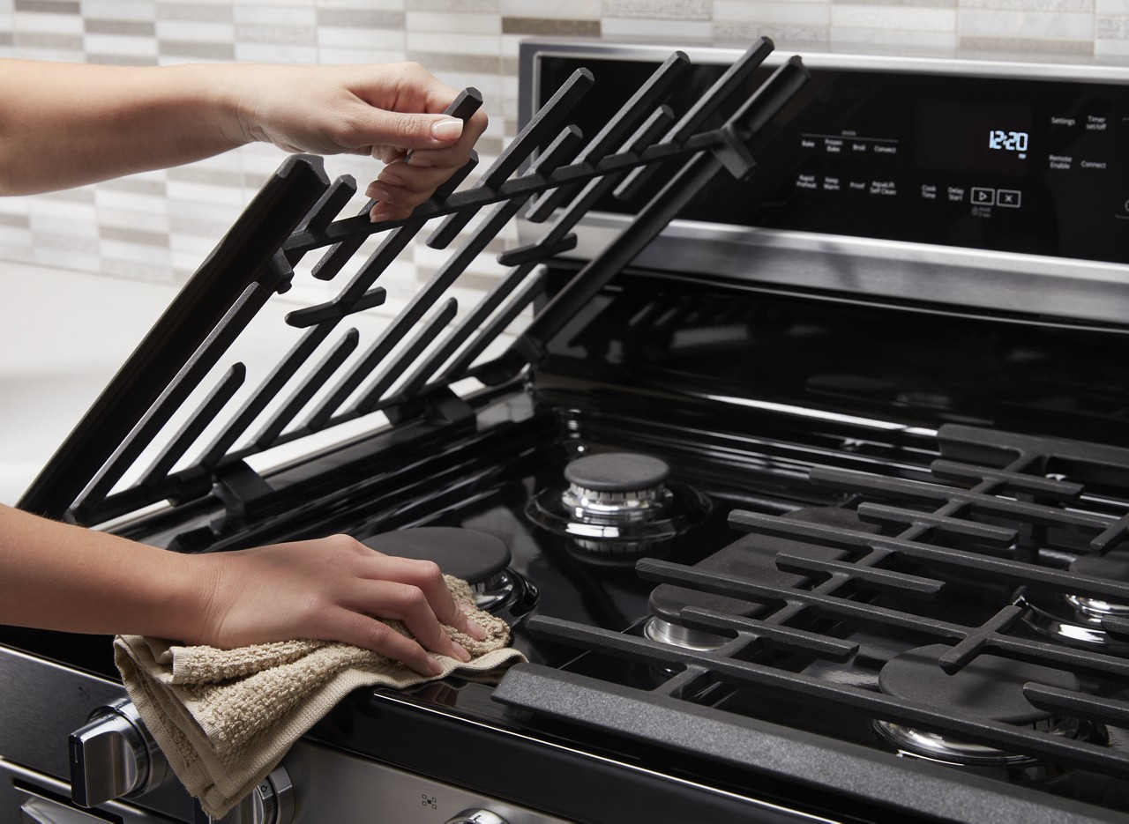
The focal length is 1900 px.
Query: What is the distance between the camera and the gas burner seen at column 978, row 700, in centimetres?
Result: 92.8
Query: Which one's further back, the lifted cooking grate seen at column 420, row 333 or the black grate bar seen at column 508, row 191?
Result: lifted cooking grate
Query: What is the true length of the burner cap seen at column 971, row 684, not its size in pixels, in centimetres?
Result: 9.9
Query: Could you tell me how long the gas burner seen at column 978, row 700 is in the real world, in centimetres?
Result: 11.3
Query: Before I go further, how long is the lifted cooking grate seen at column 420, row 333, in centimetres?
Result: 56.8
